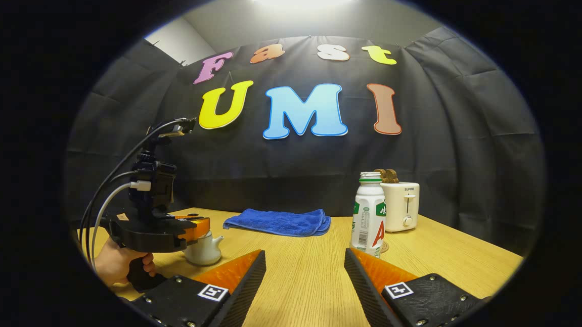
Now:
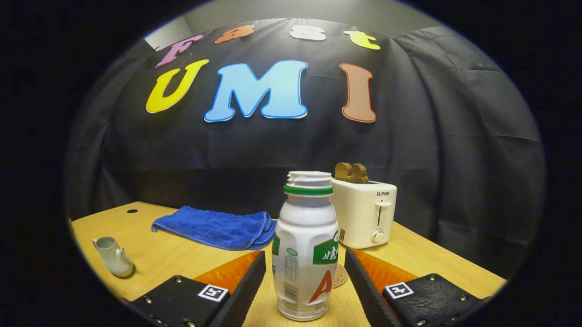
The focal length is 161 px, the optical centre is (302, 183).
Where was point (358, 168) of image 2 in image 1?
[390, 172]
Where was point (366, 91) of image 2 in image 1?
[391, 107]
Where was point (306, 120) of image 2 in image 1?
[346, 136]
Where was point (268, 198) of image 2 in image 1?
[321, 200]
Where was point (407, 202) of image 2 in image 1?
[431, 198]
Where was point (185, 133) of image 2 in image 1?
[245, 147]
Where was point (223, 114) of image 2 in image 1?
[279, 133]
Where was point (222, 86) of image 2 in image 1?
[273, 108]
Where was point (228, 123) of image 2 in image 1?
[284, 140]
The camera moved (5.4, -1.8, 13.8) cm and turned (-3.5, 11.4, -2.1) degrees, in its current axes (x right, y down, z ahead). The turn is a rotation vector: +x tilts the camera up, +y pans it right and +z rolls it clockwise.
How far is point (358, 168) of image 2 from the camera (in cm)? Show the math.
Same point in image 1: (390, 172)
Lens distortion: too large to triangulate
Depth ≈ 37.6 cm
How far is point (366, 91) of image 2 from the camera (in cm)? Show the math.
Same point in image 1: (391, 107)
Lens distortion: too large to triangulate
Depth ≈ 49.1 cm
